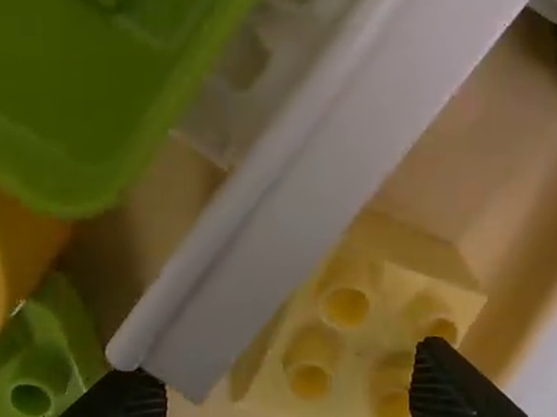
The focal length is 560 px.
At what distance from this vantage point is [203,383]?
77 mm

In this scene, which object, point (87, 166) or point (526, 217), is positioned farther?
point (526, 217)

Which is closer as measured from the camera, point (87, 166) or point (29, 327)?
point (87, 166)

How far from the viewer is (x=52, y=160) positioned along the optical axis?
0.063 meters

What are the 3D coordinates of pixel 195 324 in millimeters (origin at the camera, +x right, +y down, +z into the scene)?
(-11, 15, 72)

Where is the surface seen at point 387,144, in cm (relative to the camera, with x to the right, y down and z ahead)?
(1.2, -0.7, 6.2)

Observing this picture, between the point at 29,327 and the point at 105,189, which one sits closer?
the point at 105,189

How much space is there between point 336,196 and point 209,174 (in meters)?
0.047

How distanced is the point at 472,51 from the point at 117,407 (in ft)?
0.199

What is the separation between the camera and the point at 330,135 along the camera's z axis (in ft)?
0.204

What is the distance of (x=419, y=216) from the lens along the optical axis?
0.111 meters

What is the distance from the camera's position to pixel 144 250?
114 millimetres

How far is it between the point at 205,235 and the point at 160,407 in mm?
43

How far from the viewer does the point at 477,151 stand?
0.347 ft

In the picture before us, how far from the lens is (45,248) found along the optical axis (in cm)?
9.4

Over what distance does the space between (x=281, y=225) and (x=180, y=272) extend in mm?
14

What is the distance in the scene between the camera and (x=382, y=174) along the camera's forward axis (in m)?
0.064
